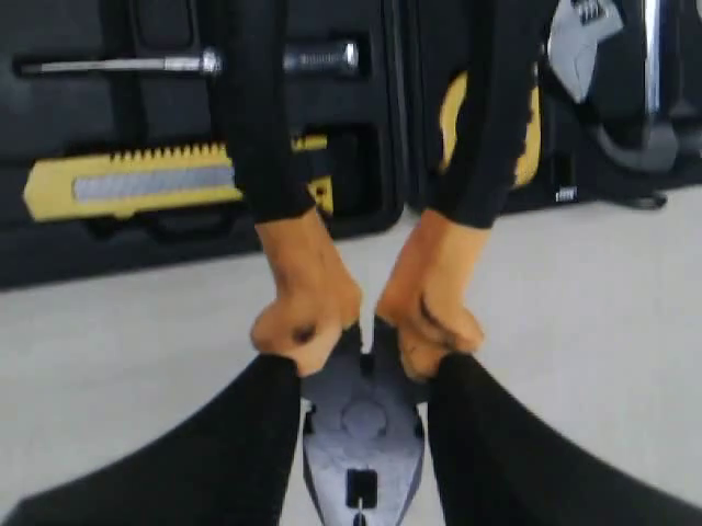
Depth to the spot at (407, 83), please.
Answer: 258 mm
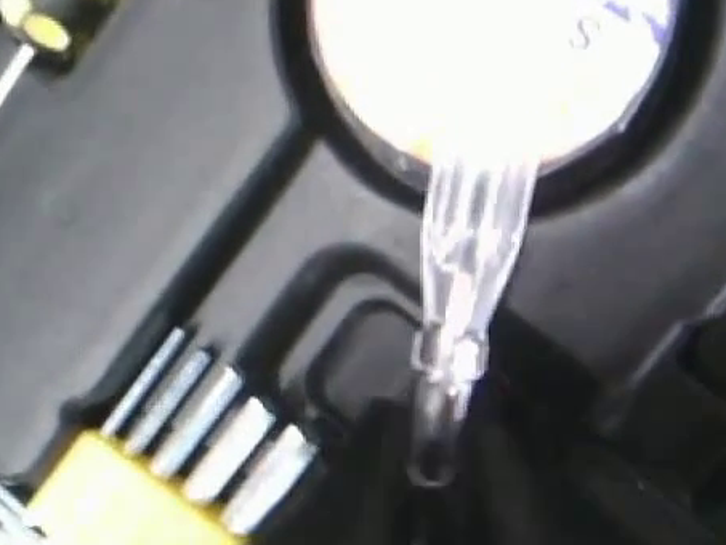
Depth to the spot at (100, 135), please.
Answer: 125 mm
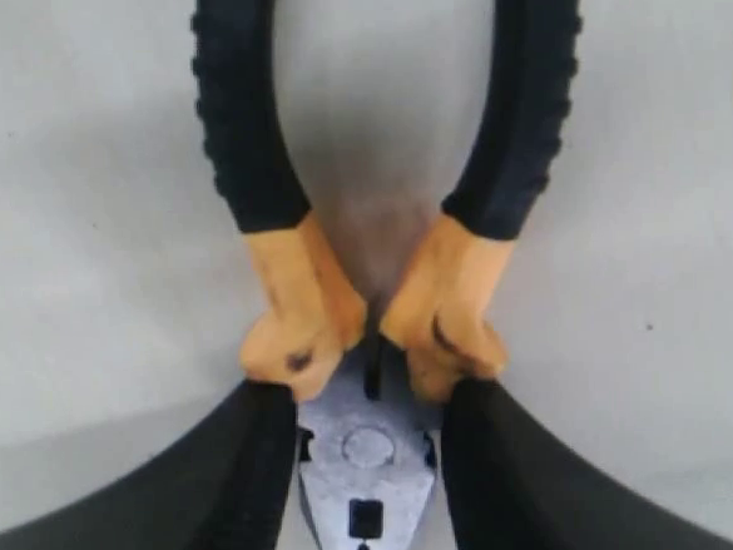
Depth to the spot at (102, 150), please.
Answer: 101 mm
